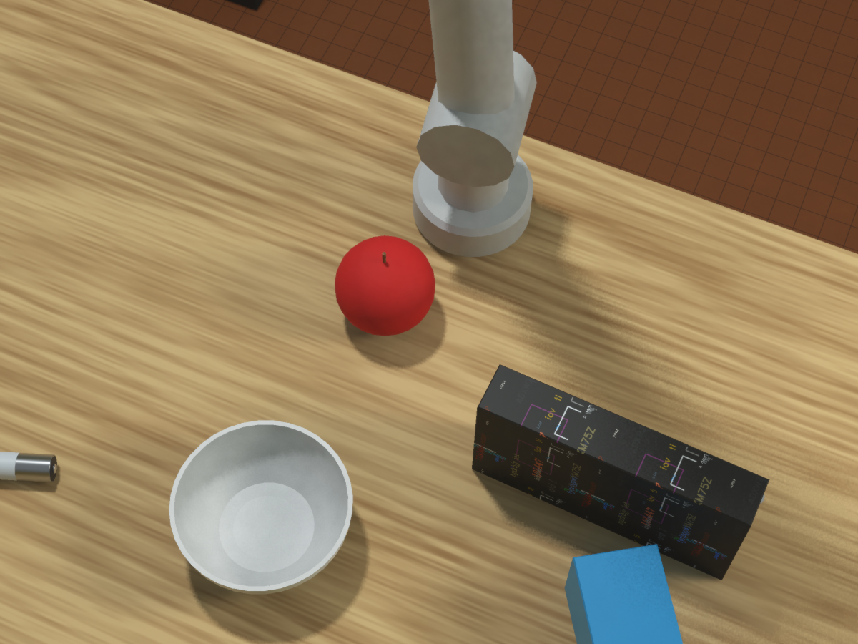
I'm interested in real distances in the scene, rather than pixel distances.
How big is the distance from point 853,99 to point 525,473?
152.9cm

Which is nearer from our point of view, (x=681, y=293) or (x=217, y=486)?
(x=217, y=486)

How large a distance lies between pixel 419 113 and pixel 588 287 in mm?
196

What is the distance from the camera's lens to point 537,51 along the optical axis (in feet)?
7.662

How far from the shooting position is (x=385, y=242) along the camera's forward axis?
1.007m

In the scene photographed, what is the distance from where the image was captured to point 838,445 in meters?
1.003

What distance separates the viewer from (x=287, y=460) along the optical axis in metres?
0.976

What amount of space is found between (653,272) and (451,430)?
0.193m

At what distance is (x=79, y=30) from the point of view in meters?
1.172

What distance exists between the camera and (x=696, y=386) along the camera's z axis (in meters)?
1.024

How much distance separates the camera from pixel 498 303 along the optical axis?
3.460ft

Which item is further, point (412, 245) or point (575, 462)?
point (412, 245)

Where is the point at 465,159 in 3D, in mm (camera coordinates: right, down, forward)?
(24, -107, 979)

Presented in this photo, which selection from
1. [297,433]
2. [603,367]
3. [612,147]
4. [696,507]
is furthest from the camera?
[612,147]

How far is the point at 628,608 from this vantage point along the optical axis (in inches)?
34.88

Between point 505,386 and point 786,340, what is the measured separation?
0.792ft

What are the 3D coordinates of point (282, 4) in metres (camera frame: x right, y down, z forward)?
(-0.235, -0.508, 2.377)
